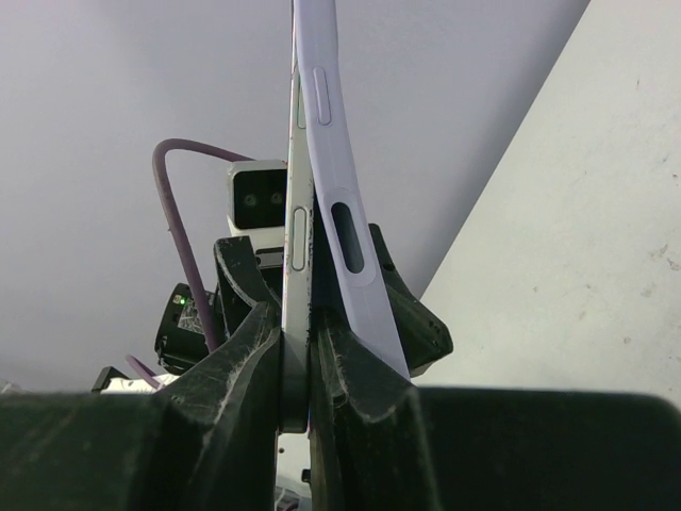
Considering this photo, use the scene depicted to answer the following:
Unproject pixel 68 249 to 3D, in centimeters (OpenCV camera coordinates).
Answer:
(-42.6, -0.9, 68.9)

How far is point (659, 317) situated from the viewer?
417 millimetres

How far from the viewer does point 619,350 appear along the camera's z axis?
1.424 feet

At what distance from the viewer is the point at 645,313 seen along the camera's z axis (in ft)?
1.407

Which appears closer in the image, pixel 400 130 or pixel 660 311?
pixel 660 311

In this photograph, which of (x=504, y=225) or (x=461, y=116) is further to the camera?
(x=461, y=116)

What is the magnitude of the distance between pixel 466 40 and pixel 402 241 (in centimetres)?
33.3

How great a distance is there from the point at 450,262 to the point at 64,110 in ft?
2.071

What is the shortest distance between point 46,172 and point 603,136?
76.0 cm

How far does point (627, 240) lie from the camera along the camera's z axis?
0.482 metres

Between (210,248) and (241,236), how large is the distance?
0.485 m

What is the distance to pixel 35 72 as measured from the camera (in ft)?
2.028

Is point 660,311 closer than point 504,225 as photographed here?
Yes

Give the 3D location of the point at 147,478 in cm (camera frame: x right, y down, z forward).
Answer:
(-1.3, 1.5, 3.0)

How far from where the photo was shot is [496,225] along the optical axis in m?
0.694

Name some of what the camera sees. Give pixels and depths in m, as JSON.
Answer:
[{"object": "soft lilac case", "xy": [337, 213], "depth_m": 0.125}]

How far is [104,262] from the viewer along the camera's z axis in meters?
0.705

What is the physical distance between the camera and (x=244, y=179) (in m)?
0.295
